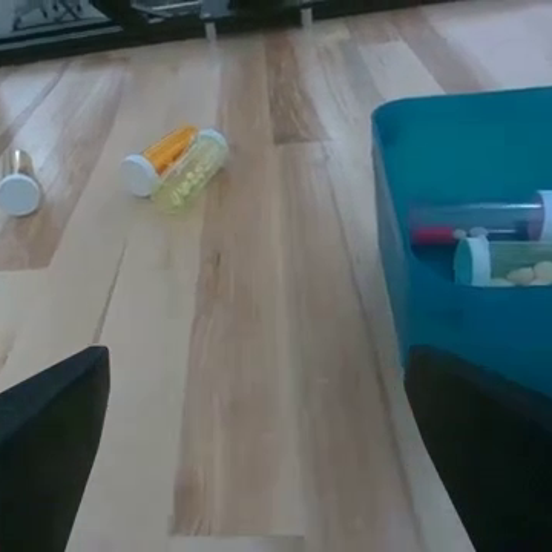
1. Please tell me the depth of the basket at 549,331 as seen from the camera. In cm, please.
~14.4 centimetres
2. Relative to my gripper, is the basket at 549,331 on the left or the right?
right
